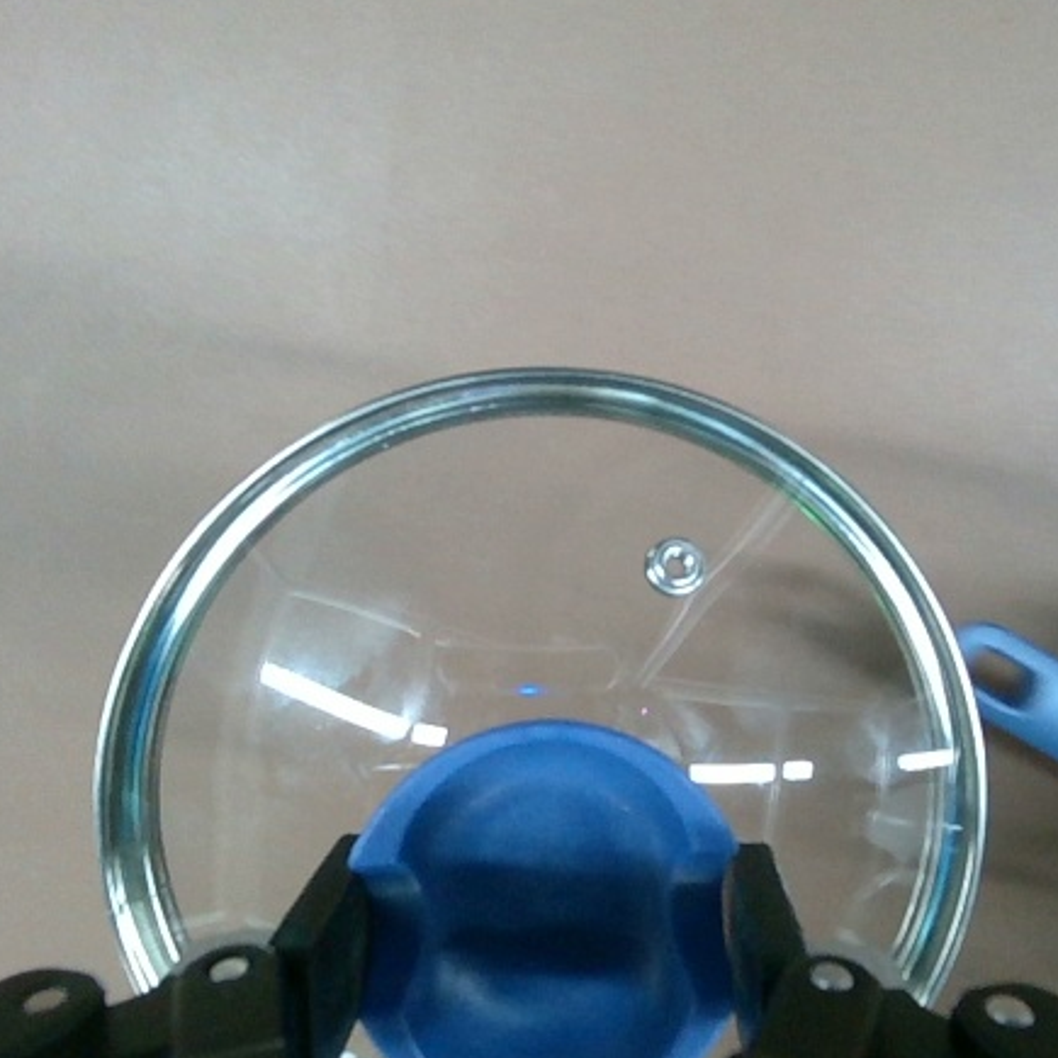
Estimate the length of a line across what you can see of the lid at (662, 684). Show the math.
Real size ≈ 16.2 cm
Edges: (114, 676), (970, 689)
Apparent size = √((970 - 114)² + (689 - 676)²) = 856 px
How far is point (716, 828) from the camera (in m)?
0.141
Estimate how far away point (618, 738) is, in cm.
14.4
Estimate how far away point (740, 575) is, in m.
0.393
